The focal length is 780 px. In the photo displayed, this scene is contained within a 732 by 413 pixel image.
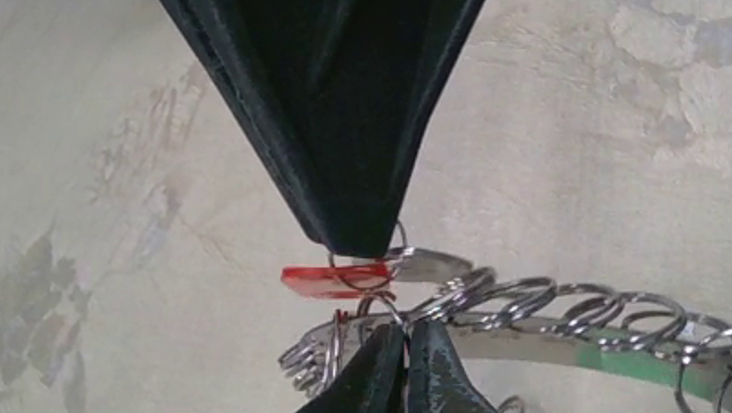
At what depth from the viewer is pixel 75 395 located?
0.377 m

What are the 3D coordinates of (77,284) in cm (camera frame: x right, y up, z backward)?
(-14.4, -4.0, -41.2)

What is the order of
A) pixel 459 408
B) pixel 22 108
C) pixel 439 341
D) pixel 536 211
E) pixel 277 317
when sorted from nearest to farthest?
pixel 459 408 < pixel 439 341 < pixel 536 211 < pixel 277 317 < pixel 22 108

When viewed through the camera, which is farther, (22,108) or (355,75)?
(22,108)

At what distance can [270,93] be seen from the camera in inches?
5.15

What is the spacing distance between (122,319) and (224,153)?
9.4cm

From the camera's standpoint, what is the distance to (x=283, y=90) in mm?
133

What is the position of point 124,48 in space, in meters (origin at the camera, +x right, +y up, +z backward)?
(-0.144, 0.096, -0.492)

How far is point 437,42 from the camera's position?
0.464 ft

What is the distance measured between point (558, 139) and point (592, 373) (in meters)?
0.100

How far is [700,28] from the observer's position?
0.310 m

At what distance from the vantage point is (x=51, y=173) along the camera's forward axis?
0.466 m

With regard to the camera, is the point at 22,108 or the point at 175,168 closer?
the point at 175,168

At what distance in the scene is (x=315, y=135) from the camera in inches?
5.40

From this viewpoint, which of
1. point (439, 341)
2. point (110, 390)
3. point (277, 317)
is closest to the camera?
point (439, 341)

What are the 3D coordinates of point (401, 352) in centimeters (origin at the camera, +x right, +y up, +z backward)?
(0.6, -2.4, -12.7)

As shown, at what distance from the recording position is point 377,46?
139 mm

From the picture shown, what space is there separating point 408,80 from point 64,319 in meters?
0.314

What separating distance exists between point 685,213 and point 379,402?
0.210 m

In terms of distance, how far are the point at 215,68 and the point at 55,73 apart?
1.364 feet

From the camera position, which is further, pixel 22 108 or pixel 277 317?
pixel 22 108

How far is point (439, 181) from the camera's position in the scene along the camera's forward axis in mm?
335

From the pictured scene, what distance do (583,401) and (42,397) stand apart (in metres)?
0.258
